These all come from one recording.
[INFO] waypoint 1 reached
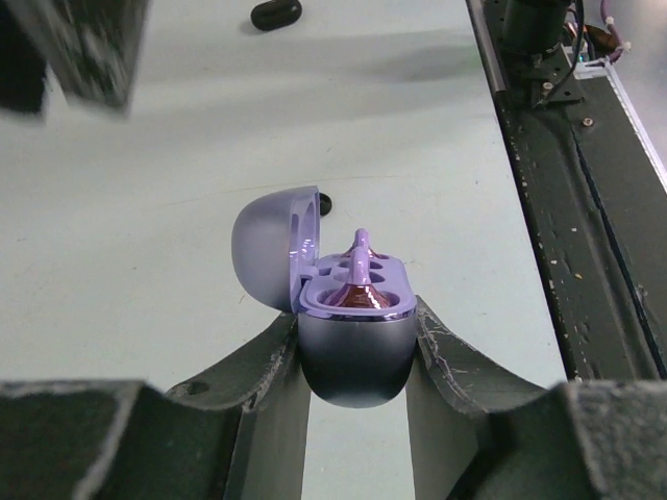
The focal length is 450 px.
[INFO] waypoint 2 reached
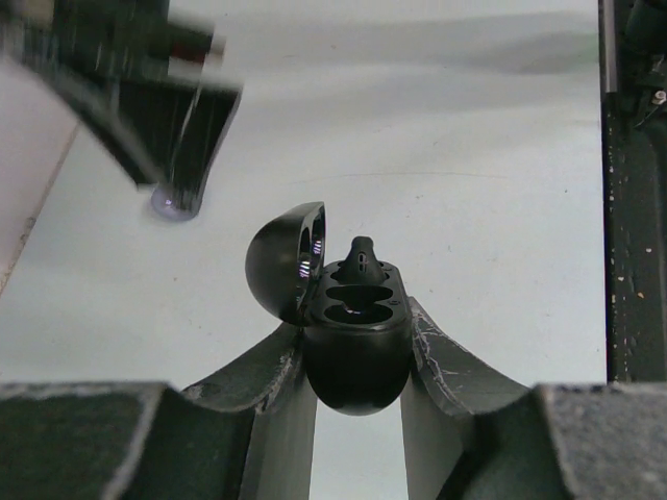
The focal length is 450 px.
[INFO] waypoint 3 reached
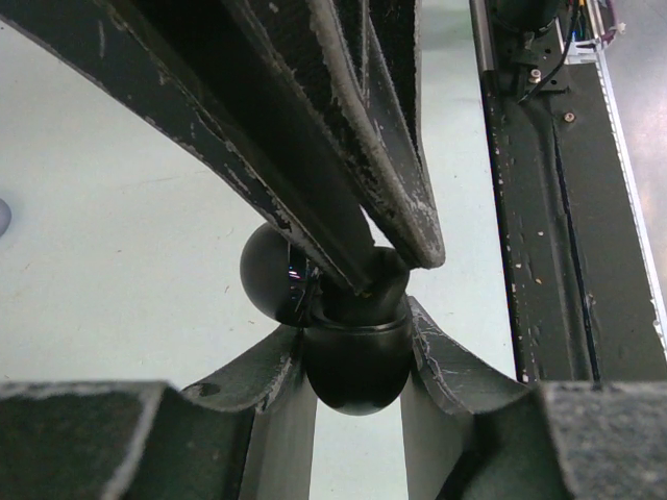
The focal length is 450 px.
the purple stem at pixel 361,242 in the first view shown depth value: 4 inches
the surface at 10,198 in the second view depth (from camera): 25 inches
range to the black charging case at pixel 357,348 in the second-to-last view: 4 inches
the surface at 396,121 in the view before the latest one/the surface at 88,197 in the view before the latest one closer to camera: The surface at 396,121 in the view before the latest one
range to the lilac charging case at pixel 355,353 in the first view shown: 4 inches
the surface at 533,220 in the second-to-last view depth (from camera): 17 inches
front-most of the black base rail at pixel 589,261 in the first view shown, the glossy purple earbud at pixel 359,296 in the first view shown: The glossy purple earbud
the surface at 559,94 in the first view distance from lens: 17 inches
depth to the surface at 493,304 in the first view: 13 inches
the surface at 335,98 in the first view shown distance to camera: 20 inches
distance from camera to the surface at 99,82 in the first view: 4 inches
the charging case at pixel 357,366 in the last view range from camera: 4 inches
